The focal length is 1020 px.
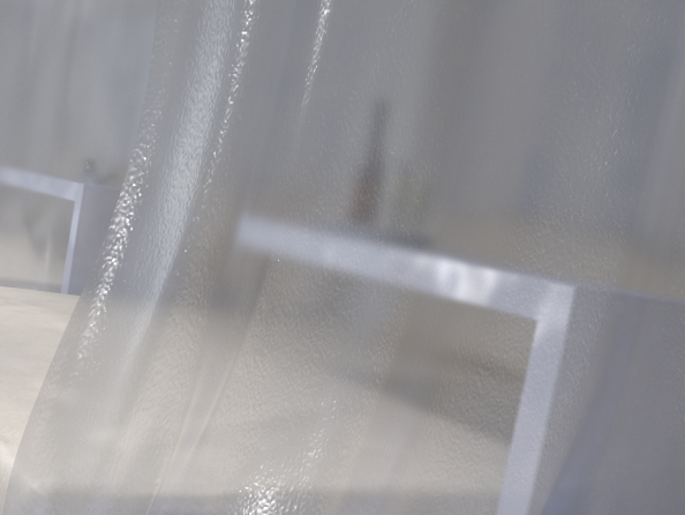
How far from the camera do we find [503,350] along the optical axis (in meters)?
1.45

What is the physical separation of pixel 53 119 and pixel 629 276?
228 cm

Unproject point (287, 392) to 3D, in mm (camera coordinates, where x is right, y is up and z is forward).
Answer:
(-67, -165, 1248)

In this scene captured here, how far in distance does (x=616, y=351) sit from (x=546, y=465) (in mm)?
198

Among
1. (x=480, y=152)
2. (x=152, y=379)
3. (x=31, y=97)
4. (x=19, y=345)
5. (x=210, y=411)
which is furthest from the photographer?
(x=31, y=97)

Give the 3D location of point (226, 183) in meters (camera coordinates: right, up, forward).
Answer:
(-0.13, 0.08, 1.12)

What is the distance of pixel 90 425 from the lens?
3.70 ft

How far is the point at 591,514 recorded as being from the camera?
5.27 ft

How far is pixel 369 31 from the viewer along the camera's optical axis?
4.09 ft

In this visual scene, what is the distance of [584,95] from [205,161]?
591 mm

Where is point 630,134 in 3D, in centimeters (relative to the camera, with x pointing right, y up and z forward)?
(39, 17, 145)

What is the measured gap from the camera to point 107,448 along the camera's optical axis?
111 centimetres

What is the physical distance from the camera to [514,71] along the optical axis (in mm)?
1373

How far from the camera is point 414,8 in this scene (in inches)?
49.8

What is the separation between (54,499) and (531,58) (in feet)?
2.71

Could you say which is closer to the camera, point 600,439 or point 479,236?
point 479,236

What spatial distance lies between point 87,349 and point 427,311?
0.44 m

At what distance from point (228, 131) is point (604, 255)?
61 centimetres

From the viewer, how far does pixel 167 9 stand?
1160 mm

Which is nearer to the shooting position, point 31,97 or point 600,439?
point 600,439

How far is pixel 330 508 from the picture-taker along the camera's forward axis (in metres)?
1.25

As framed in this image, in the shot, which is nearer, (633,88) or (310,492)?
(310,492)

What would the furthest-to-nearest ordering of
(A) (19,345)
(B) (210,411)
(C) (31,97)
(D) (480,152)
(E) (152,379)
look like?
(C) (31,97), (A) (19,345), (D) (480,152), (B) (210,411), (E) (152,379)
